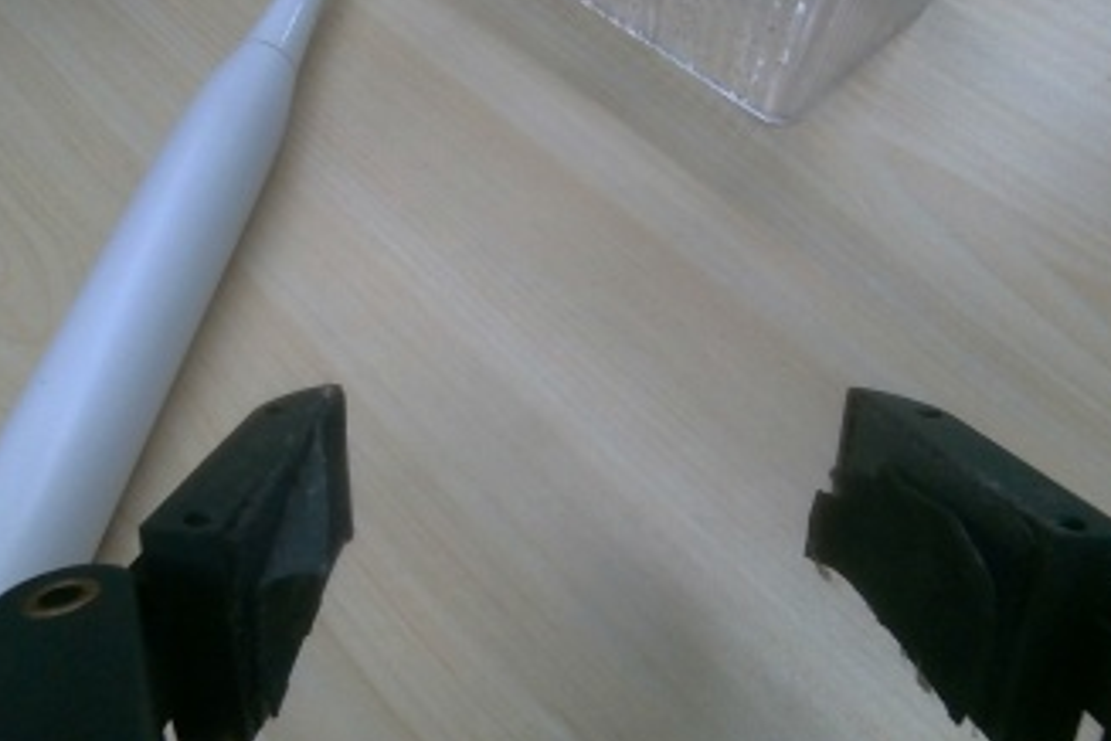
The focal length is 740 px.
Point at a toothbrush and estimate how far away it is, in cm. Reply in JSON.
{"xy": [39, 501], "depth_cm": 14.6}
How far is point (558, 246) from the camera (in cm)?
18.7
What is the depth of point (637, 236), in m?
0.188
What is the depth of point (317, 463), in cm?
8.7
